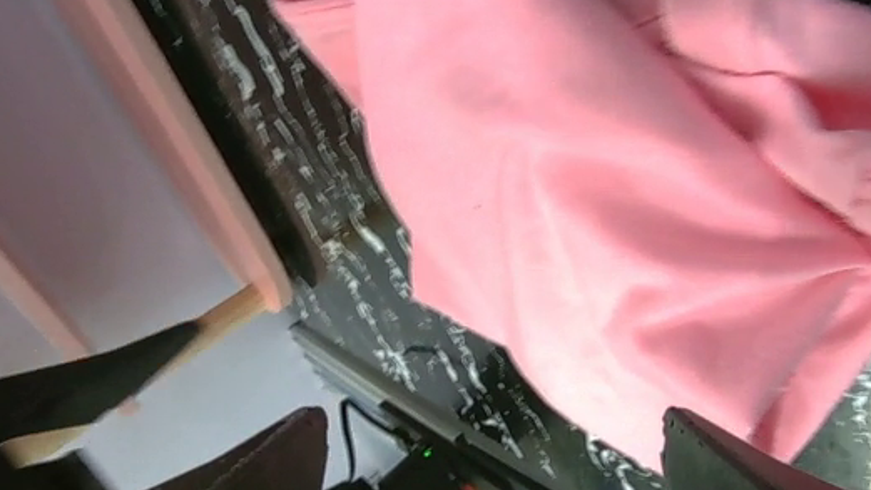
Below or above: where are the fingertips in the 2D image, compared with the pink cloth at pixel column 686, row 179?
below

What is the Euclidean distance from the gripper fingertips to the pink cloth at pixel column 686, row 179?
8.1 cm

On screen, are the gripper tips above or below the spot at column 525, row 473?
above

